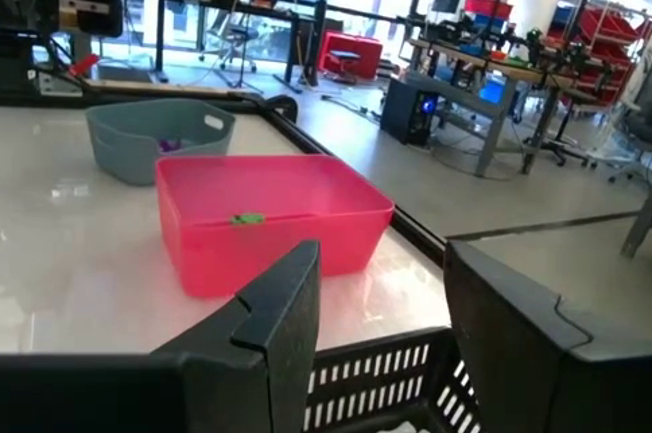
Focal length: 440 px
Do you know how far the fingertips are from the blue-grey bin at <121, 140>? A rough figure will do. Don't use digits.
Seventeen inches.
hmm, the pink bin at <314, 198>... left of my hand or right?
Left.
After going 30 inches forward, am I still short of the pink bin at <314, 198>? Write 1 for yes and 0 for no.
0
